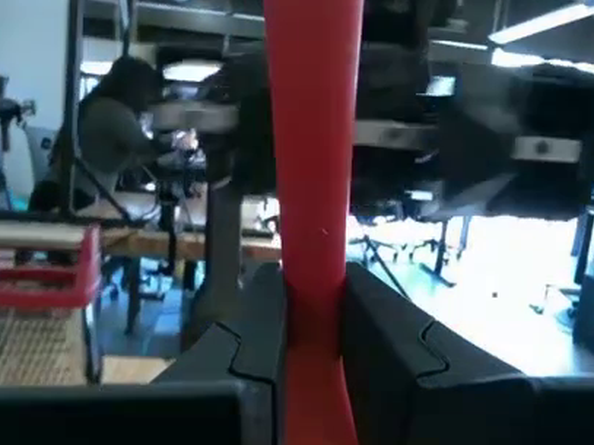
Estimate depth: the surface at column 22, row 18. Around 324.1 centimetres.
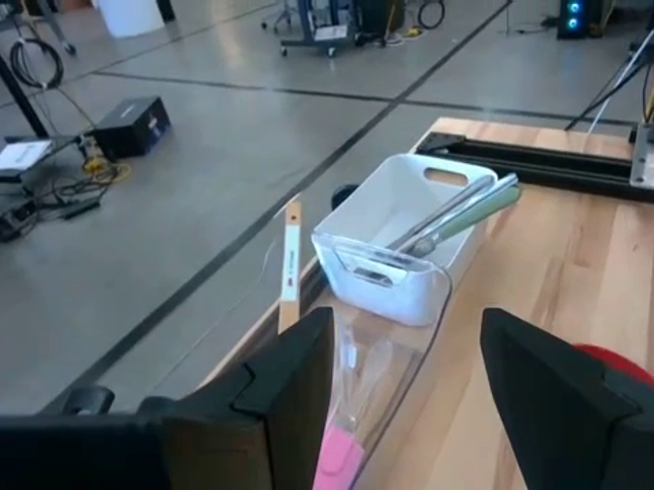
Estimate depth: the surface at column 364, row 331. Around 44.1 centimetres.
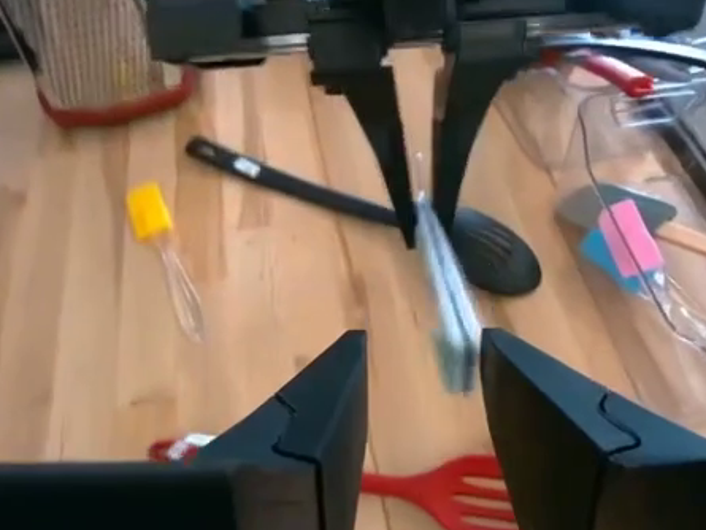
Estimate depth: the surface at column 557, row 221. Around 46.0 centimetres.
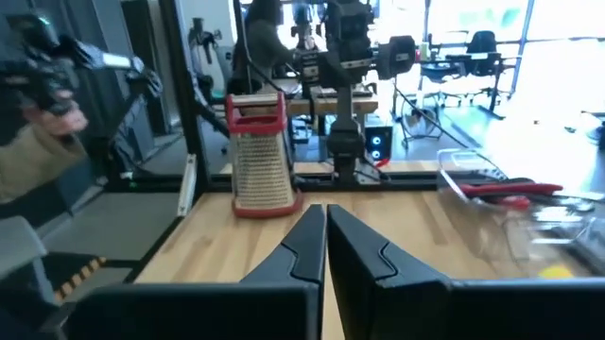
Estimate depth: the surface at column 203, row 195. Around 77.9 centimetres.
